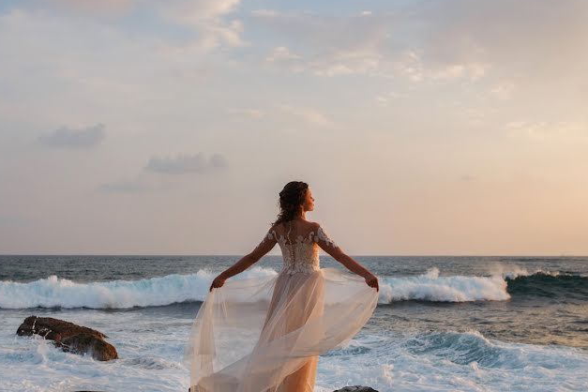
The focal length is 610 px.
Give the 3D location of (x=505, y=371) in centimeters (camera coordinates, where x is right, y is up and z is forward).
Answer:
(468, -389, 1319)

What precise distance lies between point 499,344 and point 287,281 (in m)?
12.9

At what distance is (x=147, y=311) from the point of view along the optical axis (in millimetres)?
29185

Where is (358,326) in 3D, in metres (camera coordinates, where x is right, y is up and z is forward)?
(0.52, -1.06, 4.85)

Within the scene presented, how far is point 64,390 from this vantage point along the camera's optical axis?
37.3 feet

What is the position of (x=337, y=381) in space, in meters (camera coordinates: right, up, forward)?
(0.93, -4.00, 12.93)

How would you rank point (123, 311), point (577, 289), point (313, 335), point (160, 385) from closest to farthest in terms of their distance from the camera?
point (313, 335) → point (160, 385) → point (123, 311) → point (577, 289)

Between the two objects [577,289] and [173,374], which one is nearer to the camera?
[173,374]

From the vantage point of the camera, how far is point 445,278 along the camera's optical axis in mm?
39392

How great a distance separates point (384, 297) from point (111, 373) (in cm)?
2204

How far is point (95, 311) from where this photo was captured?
97.7 ft

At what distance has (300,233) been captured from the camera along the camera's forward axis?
16.6ft

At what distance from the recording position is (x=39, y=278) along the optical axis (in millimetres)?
46806

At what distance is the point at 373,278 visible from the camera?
5.07 m

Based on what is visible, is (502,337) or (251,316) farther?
(502,337)

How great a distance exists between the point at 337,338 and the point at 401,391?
7.67m

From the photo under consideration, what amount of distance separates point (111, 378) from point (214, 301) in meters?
8.29

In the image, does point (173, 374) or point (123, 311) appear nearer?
point (173, 374)

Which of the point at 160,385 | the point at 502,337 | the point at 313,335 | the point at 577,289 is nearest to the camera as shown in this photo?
the point at 313,335

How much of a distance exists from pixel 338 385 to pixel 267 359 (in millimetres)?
8462

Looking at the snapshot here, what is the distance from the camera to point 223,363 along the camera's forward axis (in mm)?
5141

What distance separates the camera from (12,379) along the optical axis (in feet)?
39.7

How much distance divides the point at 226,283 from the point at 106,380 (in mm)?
8160
